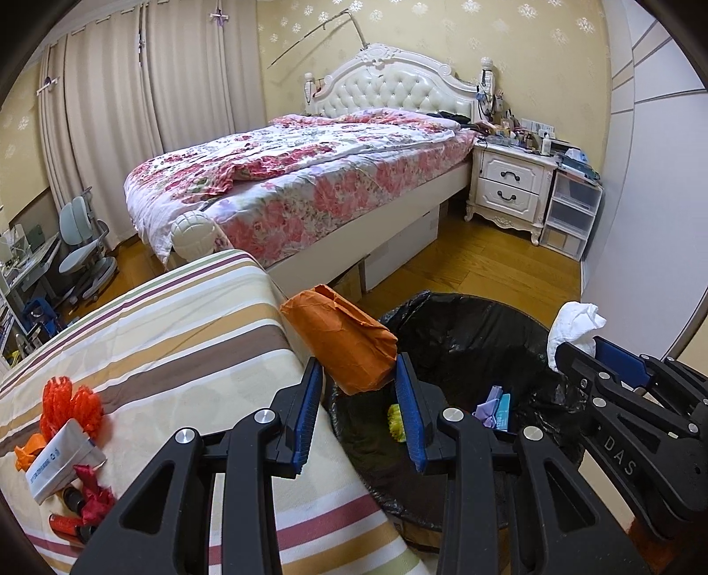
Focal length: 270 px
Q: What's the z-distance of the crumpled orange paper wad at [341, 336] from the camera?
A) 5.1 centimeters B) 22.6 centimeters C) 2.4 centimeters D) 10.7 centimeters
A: D
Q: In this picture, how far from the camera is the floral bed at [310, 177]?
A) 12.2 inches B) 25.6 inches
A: B
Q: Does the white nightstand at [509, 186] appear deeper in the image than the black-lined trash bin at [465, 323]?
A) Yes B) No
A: A
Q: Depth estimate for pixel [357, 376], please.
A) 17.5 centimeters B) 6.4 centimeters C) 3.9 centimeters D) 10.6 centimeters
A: D
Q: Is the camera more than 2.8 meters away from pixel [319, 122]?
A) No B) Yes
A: A
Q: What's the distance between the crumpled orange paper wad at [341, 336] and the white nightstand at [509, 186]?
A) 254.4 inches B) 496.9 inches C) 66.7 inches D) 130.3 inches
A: C
